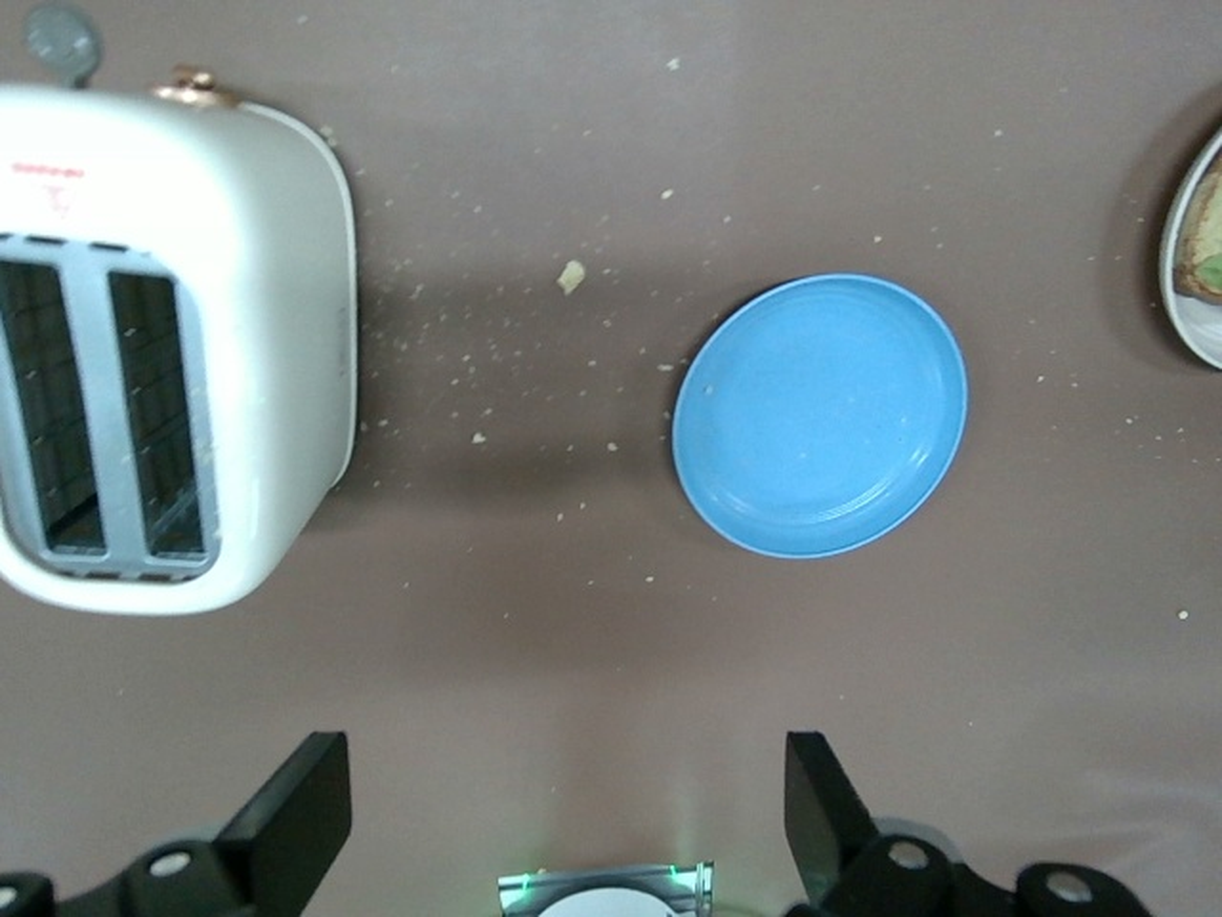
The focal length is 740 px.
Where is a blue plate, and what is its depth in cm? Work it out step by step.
Position in the image: (823, 415)
Endpoints: (673, 416), (965, 416)
Apparent size = 965 − 673 = 292 px
Actual size ≈ 19.9 cm
Depth = focal length × actual size / apparent size = 740 × 19.9 / 292 = 50.4 cm
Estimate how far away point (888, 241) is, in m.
0.467
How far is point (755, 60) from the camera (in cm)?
41.8
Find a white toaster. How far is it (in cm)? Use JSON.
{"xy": [268, 346], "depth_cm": 30.8}
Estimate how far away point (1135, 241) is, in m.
0.482
